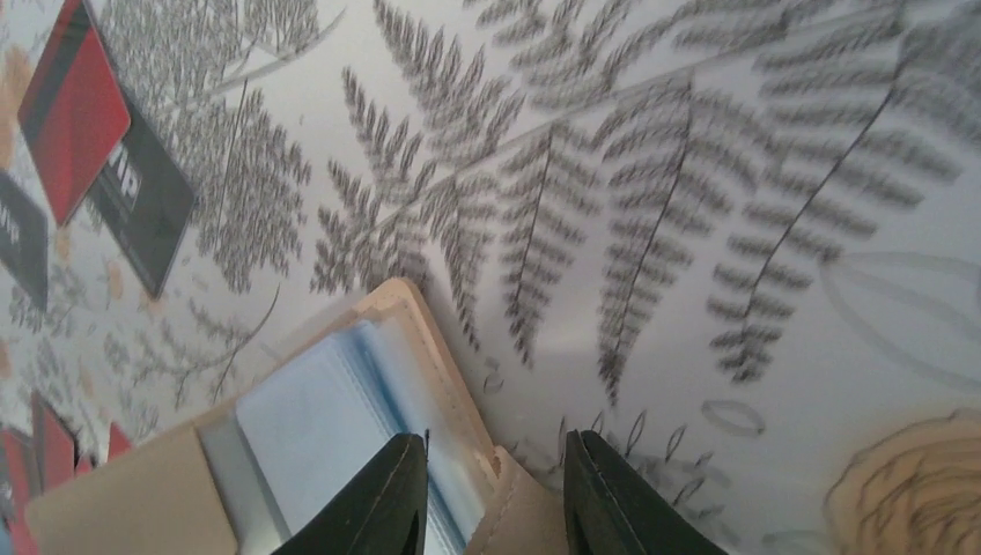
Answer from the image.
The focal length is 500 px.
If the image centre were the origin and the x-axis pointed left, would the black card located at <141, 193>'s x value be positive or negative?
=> Positive
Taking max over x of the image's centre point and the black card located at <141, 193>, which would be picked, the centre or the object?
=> The centre
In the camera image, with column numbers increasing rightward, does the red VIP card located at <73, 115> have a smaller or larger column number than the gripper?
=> Smaller
